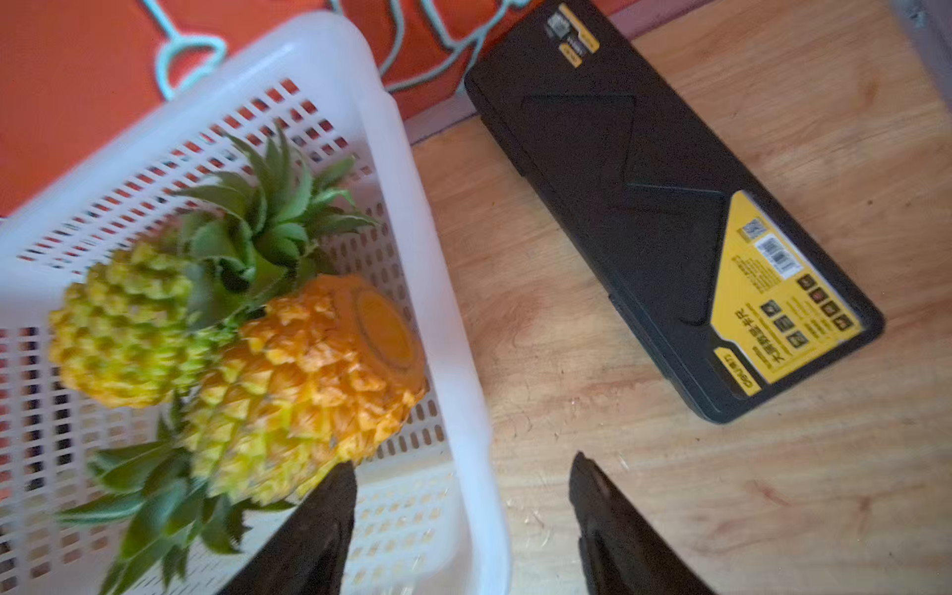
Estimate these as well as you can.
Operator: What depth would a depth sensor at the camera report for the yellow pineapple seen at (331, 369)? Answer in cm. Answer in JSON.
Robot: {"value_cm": 15}
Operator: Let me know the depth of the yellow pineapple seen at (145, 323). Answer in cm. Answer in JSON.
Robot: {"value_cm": 19}
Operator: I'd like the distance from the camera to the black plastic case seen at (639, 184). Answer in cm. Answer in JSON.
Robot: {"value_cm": 19}
